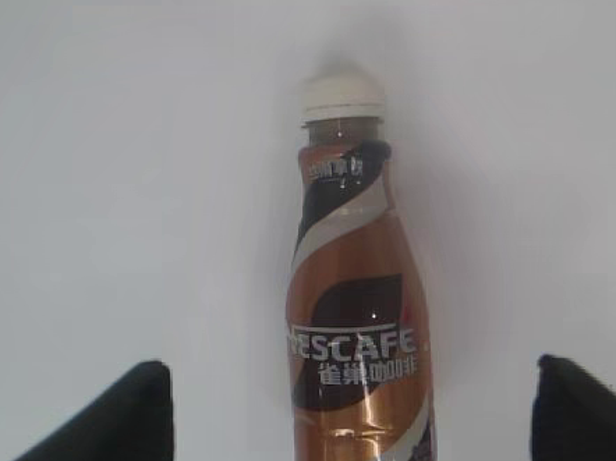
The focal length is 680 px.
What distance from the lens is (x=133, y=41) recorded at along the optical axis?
0.955 ft

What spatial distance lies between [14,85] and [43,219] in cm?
5.8

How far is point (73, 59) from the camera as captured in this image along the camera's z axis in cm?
29.4

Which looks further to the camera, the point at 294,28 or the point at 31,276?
the point at 31,276

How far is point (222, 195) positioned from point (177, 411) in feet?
0.345

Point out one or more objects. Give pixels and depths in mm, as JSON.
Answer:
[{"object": "white cap", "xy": [344, 98], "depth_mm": 262}]

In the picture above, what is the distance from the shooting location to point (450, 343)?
310 millimetres

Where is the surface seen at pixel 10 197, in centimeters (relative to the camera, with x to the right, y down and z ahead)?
(-12.9, -1.5, 30.8)

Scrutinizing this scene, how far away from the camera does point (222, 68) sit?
0.291 m

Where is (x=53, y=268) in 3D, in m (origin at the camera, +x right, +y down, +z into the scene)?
(-0.113, 0.017, 0.313)

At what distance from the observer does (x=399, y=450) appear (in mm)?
256

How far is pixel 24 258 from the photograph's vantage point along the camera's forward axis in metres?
0.313

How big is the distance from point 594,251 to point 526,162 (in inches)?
2.00

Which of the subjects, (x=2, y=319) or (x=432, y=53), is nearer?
(x=432, y=53)

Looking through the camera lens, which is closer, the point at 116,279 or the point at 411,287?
the point at 411,287

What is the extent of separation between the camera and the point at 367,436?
0.834 ft

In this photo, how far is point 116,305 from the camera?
1.035 ft

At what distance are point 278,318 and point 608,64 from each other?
17.9 centimetres
